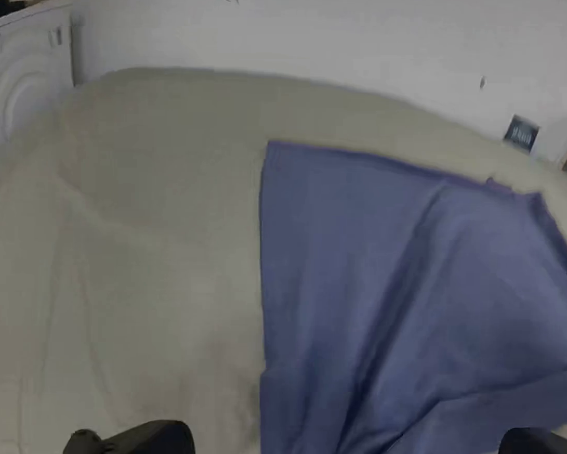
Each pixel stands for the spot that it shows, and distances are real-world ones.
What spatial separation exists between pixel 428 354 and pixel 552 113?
144.9 centimetres

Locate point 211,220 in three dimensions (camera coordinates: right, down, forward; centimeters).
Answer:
(-8.2, -0.9, 33.3)

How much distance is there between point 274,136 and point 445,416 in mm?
487

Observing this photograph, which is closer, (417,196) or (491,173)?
(417,196)

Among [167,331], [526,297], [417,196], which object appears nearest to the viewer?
[167,331]

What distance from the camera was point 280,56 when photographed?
1.000m

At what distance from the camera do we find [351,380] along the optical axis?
215 millimetres

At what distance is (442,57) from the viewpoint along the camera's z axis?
919mm

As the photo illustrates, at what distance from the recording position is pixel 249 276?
28.0cm

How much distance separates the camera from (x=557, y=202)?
24.08 inches

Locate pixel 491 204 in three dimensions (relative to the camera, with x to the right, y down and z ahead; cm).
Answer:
(39.2, -6.2, 47.3)

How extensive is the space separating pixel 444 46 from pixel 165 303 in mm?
1204

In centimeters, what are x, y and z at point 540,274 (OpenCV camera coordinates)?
(40.6, 5.6, 34.3)

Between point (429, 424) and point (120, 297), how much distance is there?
0.990 ft

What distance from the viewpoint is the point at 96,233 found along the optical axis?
0.304 metres

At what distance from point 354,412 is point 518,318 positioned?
25.4 centimetres

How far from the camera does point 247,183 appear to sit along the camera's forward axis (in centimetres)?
39.6

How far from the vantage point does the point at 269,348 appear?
0.747 feet

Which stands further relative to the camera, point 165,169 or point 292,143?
point 292,143

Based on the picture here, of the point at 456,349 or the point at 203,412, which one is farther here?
the point at 456,349

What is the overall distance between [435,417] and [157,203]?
0.378m

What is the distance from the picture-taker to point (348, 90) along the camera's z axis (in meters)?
0.959

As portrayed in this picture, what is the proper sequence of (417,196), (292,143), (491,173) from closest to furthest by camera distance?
(417,196)
(292,143)
(491,173)
